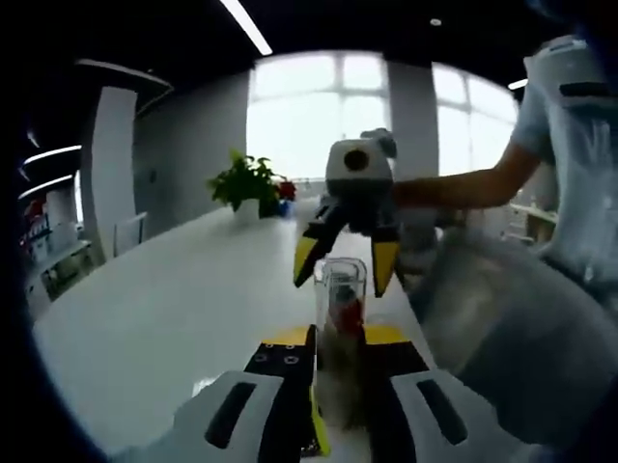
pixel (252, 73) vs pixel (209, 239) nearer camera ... pixel (209, 239)
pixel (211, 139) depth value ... 2.0 metres
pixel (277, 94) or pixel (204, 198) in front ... pixel (277, 94)
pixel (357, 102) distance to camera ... 2.0 metres
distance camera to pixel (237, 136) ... 2.1 metres
